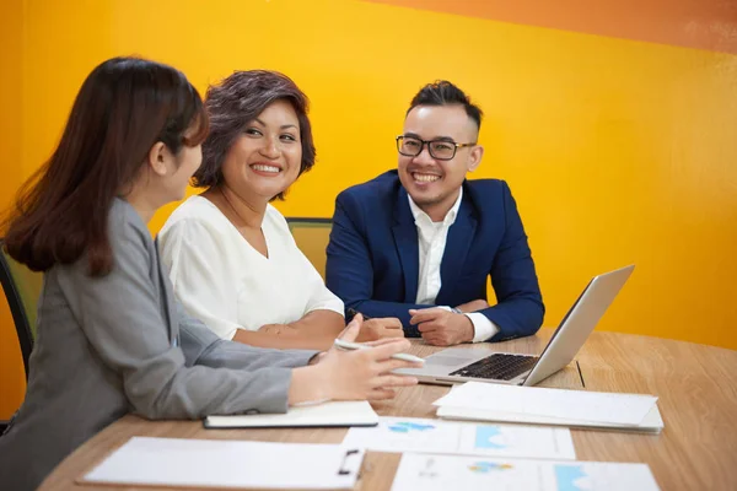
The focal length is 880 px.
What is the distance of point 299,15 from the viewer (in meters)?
3.93

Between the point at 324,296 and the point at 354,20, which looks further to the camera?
the point at 354,20

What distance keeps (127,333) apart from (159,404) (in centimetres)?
12

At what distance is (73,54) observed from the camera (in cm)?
380

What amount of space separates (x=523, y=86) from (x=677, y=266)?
116 cm

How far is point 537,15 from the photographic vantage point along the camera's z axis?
13.3ft

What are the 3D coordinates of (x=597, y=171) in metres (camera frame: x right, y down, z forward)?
(1.09, -0.35, 4.17)

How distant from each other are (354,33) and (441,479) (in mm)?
3100

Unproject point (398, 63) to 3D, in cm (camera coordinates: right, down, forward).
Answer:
(14, -83, 402)

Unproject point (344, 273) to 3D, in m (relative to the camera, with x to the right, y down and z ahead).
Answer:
(-0.08, 0.09, 2.81)

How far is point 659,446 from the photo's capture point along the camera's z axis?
1.37 meters

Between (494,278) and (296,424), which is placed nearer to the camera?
(296,424)

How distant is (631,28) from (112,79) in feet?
10.6

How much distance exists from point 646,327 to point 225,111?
2.78 m

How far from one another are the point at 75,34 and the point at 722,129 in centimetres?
303

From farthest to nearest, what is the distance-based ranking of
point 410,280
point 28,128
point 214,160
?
point 28,128 → point 410,280 → point 214,160

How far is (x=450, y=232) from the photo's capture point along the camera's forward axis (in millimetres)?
2965

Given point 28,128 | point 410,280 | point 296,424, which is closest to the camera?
point 296,424

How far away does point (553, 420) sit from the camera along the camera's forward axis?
1.45 meters

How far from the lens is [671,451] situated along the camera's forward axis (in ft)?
4.41

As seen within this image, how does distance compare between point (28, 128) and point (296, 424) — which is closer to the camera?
point (296, 424)

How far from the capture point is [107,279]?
139 cm

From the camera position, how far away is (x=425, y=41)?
4023 millimetres
